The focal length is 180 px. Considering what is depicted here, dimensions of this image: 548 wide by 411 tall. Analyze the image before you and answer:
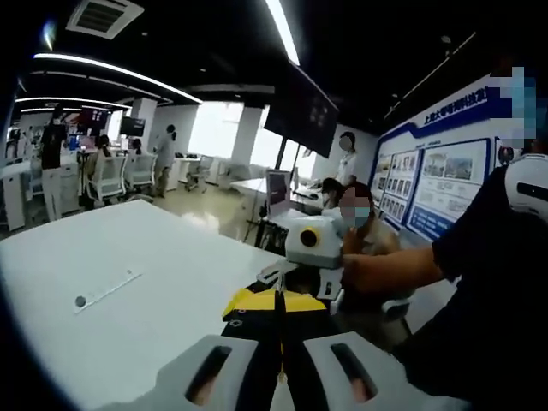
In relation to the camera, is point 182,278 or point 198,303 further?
point 182,278

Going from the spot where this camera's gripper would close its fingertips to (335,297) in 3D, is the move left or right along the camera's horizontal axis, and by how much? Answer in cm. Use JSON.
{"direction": "right", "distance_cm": 6.8}

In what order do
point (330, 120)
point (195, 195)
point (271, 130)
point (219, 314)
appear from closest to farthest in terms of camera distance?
1. point (219, 314)
2. point (271, 130)
3. point (330, 120)
4. point (195, 195)

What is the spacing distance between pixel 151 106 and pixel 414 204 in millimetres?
7653

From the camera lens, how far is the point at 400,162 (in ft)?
8.258

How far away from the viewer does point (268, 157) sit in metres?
4.808

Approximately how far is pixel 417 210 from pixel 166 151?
13.752 feet

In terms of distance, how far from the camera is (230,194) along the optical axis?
4810 millimetres

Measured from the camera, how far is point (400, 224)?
84.05 inches

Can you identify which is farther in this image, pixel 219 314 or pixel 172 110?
pixel 172 110

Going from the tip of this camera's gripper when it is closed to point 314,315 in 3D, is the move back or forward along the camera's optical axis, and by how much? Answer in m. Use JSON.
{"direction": "back", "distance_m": 0.055}

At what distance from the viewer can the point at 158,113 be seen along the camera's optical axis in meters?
5.106

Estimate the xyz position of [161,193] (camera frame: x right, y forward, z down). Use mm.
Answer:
(-2438, 3241, -246)

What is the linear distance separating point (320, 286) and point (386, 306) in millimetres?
848

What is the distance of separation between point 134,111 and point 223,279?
692.2 cm

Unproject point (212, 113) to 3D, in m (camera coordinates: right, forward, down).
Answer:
(-2.031, 4.895, -2.881)

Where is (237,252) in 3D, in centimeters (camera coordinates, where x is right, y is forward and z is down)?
(-16.7, 72.5, 19.3)

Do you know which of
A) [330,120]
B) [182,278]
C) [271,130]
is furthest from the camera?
[330,120]

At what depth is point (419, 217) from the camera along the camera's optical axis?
1.677 m

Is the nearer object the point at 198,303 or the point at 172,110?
the point at 198,303

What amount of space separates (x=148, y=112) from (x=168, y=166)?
3.794m

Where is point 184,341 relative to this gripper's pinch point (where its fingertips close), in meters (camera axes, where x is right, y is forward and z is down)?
(-0.202, 0.151, 0.247)

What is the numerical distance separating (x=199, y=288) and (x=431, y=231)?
79.76 inches

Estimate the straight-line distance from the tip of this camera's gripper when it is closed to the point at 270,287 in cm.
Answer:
10.3

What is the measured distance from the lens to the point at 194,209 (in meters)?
3.144

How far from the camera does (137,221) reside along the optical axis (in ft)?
2.229

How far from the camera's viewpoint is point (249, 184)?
7.974ft
